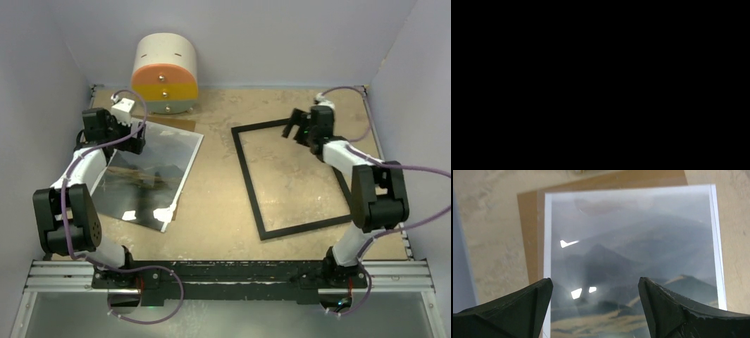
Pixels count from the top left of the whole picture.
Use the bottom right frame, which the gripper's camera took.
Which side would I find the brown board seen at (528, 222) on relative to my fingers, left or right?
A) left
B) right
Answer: A
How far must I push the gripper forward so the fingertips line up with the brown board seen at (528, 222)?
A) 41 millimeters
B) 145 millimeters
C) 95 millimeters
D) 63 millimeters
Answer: B
